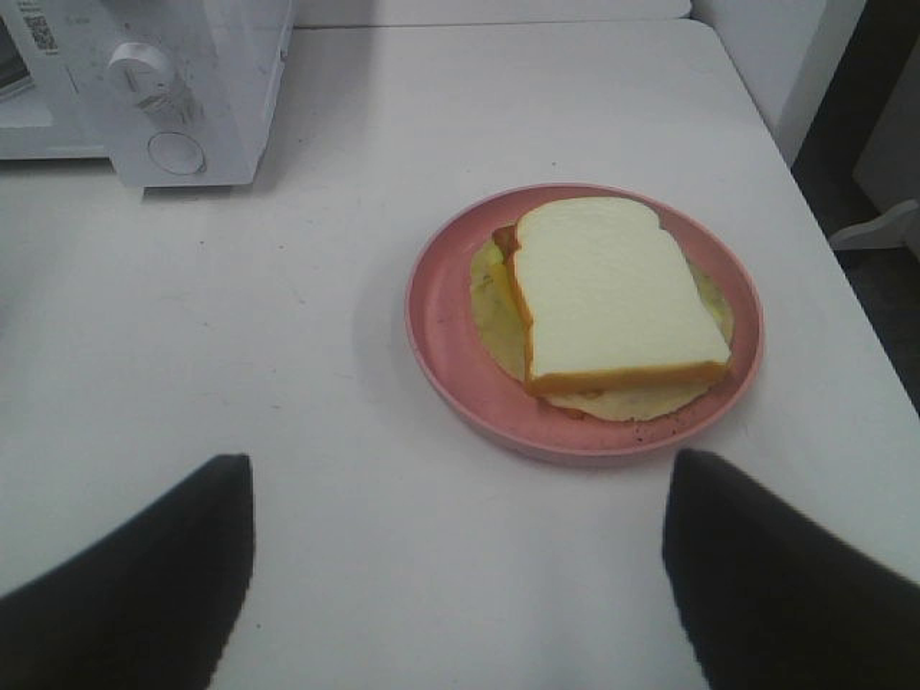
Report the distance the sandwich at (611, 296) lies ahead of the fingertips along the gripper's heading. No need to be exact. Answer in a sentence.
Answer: That'd be 28 cm.
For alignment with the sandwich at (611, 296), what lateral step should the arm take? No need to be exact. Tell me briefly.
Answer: Estimate: 9 cm right.
